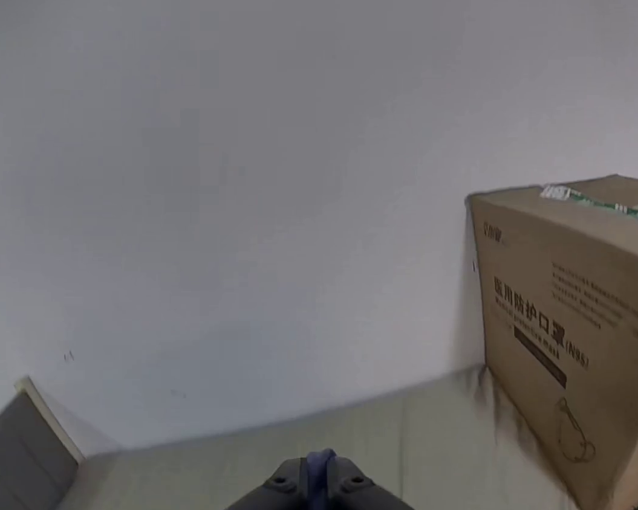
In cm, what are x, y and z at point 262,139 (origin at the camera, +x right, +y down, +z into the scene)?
(-12.7, -27.0, 77.2)

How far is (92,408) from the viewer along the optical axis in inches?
36.39

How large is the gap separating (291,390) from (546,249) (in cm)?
75.0

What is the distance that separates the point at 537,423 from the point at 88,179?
1.247m

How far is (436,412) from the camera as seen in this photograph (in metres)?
0.793

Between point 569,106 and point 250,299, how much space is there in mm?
1033

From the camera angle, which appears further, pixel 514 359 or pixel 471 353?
pixel 471 353

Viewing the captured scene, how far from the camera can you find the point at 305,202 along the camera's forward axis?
81.3 cm

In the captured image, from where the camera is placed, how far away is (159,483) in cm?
76.6

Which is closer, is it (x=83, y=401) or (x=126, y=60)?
(x=126, y=60)

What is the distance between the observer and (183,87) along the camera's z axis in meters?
0.730

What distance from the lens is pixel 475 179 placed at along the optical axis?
0.810 meters

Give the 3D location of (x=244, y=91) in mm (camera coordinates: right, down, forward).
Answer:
(-169, -385, 741)

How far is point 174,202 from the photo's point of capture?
2.614 feet

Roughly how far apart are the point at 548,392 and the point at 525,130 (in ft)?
2.115

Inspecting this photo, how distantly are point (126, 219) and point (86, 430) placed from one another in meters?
0.810

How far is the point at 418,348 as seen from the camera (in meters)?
0.918

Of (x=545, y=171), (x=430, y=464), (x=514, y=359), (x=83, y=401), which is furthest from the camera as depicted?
(x=83, y=401)

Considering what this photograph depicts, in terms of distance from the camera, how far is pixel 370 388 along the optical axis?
939 millimetres

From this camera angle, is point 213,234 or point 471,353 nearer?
point 213,234

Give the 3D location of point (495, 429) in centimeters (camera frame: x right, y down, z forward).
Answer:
(42.7, 39.6, 67.2)

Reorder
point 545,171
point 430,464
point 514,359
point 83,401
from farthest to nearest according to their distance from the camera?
point 83,401
point 545,171
point 514,359
point 430,464

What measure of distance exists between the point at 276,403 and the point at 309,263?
0.435 m
